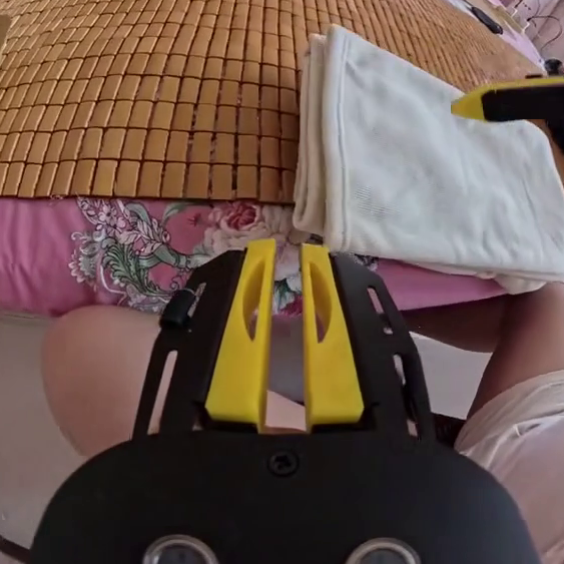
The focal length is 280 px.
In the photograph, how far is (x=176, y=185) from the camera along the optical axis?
9.69 inches

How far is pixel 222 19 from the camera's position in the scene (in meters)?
0.283

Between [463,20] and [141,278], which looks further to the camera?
[463,20]

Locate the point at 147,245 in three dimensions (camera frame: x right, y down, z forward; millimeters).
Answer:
(-123, -30, 240)

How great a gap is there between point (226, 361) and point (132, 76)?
1.114 ft

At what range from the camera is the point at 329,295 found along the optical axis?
9.4 cm

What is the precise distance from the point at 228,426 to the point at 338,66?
30.2cm

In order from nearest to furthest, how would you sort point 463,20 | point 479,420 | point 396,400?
point 396,400, point 479,420, point 463,20

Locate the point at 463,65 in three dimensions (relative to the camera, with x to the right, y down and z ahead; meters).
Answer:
(0.405, -0.466, 0.422)

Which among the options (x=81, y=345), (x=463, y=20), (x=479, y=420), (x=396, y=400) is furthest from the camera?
(x=463, y=20)

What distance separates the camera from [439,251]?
25.5cm

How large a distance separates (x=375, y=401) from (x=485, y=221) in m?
0.321

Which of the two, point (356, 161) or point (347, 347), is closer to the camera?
point (347, 347)

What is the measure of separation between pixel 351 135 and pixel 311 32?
0.861 feet

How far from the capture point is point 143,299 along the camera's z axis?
9.84 inches

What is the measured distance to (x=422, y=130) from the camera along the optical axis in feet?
0.847

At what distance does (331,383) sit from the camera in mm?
71

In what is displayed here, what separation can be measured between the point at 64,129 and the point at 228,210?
210 millimetres

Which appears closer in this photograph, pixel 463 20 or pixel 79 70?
pixel 79 70

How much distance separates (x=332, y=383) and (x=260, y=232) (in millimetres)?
207

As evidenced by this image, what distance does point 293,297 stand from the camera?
0.879ft

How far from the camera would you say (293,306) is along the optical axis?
26.7 centimetres

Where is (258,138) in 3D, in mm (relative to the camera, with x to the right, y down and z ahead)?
(-25, -149, 271)
